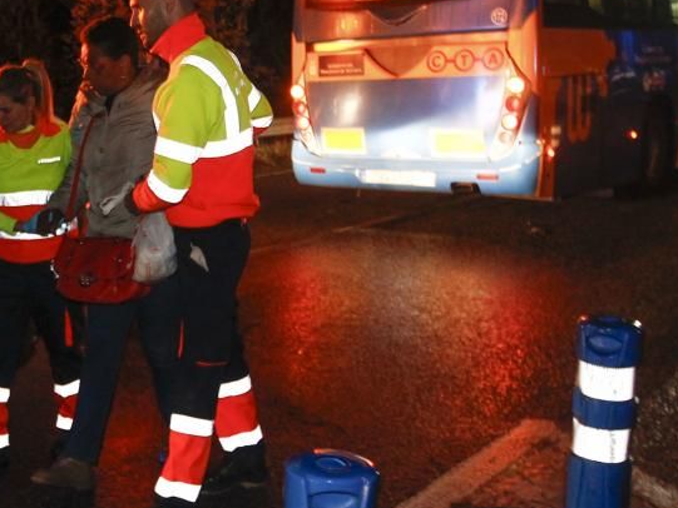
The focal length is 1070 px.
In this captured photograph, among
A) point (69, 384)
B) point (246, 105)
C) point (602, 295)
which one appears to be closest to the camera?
point (246, 105)

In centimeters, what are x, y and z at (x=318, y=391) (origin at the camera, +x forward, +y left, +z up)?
(555, 11, -71)

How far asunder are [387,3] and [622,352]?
6715 mm

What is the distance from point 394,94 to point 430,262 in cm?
189

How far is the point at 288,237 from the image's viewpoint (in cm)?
972

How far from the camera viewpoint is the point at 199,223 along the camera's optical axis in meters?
3.67

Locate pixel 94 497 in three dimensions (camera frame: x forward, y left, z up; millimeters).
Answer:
(4192, 971, -969)

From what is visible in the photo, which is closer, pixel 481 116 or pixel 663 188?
pixel 481 116

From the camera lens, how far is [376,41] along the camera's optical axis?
9.83 m

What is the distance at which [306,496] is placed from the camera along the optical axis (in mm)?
2267

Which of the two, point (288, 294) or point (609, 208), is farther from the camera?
point (609, 208)

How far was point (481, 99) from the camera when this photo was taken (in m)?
9.27

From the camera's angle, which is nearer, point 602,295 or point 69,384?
point 69,384

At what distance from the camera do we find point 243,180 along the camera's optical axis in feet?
12.2

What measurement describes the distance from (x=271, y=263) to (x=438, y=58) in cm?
245

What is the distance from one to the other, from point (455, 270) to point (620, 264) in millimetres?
1327

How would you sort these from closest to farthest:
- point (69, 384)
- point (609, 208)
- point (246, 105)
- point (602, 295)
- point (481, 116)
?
point (246, 105) < point (69, 384) < point (602, 295) < point (481, 116) < point (609, 208)

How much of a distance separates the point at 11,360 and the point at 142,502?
81 centimetres

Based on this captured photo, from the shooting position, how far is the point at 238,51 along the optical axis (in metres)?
16.1

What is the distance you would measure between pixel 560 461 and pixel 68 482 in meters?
2.09

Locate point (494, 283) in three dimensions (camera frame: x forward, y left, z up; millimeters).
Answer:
(7970, -1145, -217)

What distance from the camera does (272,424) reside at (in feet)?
16.6

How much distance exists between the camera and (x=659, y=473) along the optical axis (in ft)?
15.0
